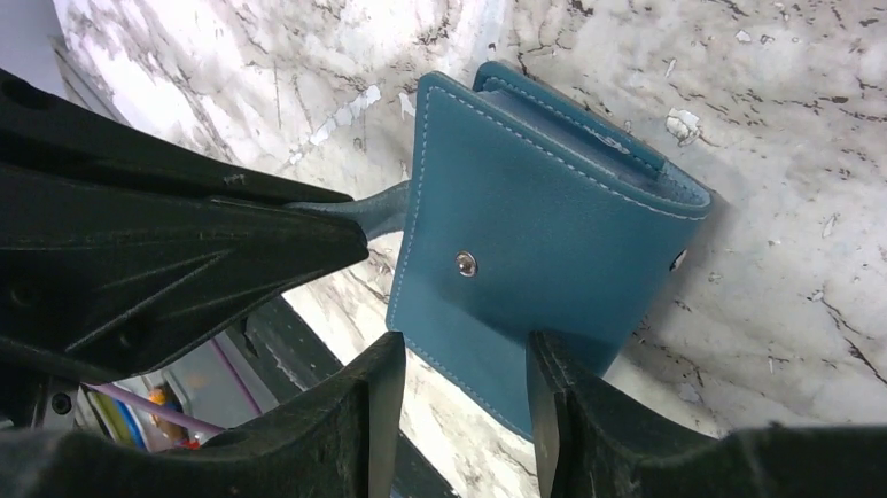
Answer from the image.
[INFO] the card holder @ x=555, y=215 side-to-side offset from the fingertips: right: 1 inch
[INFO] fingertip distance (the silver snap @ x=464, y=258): 1 inch
